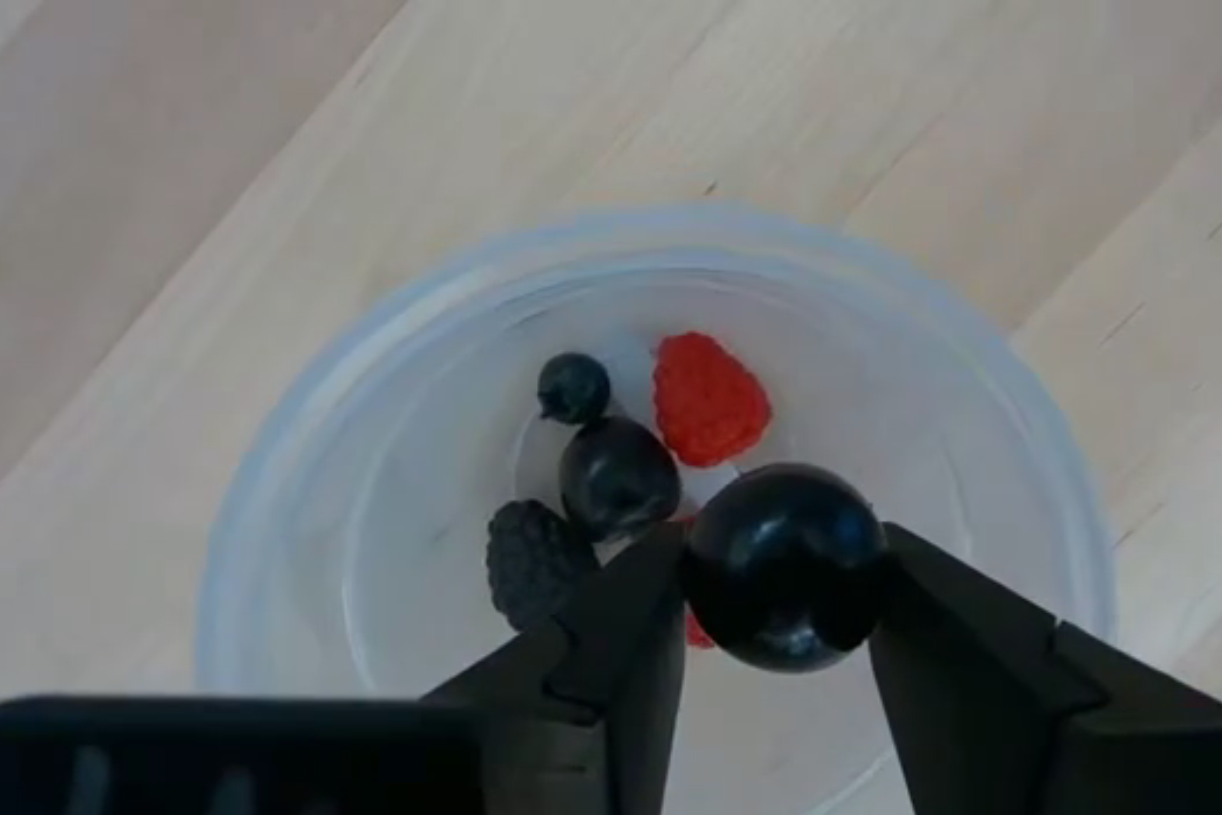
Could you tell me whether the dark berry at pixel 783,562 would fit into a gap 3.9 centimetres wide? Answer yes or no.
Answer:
yes
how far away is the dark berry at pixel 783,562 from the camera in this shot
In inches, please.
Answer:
About 3.5 inches.
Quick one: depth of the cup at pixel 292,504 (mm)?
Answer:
Looks like 175 millimetres.
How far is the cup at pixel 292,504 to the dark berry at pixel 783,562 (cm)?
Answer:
That's roughly 13.5 centimetres.
